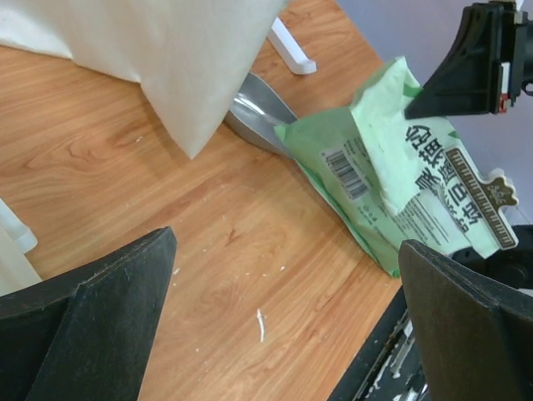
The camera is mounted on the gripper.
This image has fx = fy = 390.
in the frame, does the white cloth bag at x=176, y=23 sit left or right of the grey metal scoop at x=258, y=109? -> left
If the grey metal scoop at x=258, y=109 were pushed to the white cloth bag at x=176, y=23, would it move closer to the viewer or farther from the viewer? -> closer
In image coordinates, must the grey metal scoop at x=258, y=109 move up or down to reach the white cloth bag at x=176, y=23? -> up
